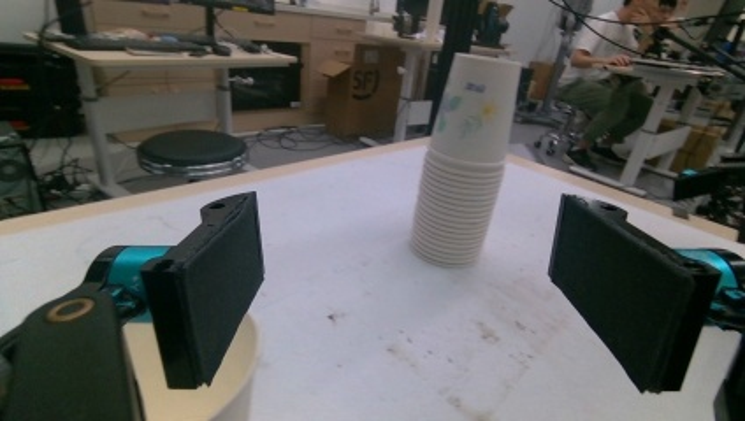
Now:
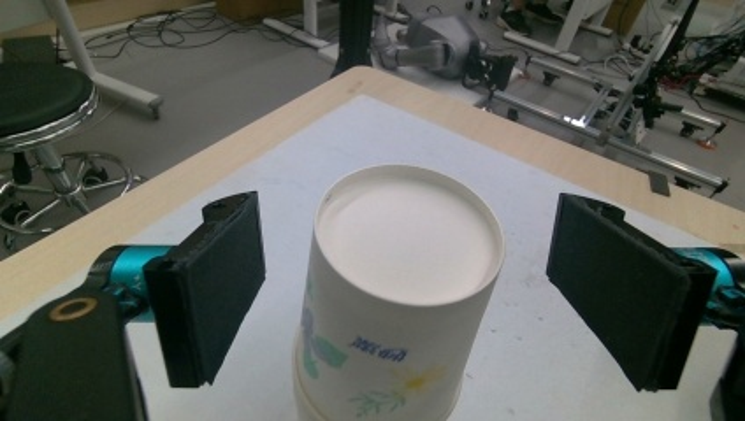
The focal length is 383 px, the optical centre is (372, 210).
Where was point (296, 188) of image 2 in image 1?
[402, 169]
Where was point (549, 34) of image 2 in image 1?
[614, 172]
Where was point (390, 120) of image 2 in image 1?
hidden
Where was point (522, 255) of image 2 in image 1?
hidden
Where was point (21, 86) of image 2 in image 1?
[203, 142]
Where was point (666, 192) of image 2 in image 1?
[685, 217]
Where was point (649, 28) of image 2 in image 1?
hidden
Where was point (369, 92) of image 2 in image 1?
hidden
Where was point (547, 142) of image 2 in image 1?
[586, 182]
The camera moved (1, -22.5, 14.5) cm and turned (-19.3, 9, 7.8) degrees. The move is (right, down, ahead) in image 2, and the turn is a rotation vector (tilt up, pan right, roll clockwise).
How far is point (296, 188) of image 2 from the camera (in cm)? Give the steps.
Same point in image 1: (402, 169)
Lens distortion: small
Without the rotation = (402, 169) rotated by (19.3, -9, -7.8) degrees = (325, 28)
Shift in y = 28 - 188 = -160 px
Pixels from centre = 28 - 210 = -182 px
Depth = (focal length · move down - pixels from centre · move ahead) / shift = (383 · (-22.5) - (-182) · 14.5) / (-160) = (-8617.5 - (-2639)) / (-160) = -5978.5 / (-160) = 37.4 cm
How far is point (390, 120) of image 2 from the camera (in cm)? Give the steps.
Same point in image 1: hidden, so can't triangulate
Depth ≈ 47.9 cm
